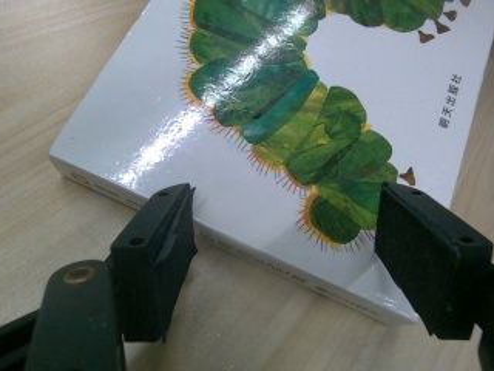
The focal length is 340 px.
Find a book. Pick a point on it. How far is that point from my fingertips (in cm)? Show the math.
Where the fingertips would meet: pixel (283, 204), depth ≈ 11.2 cm
Book: pixel (283, 104), depth ≈ 11.5 cm
Ahead = object depth - fingertip depth = 11.5 - 11.2 = 0.3 cm
Right of the fingertips ≈ 0.0 cm
Down from the fingertips ≈ -3.4 cm
Straight-line distance = √(ahead² + right² + down²) = √(0.3² + 0.0² + (-3.4)²) = 3.4 cm
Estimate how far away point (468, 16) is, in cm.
16.3
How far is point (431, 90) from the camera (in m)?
0.135
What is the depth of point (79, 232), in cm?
10.9
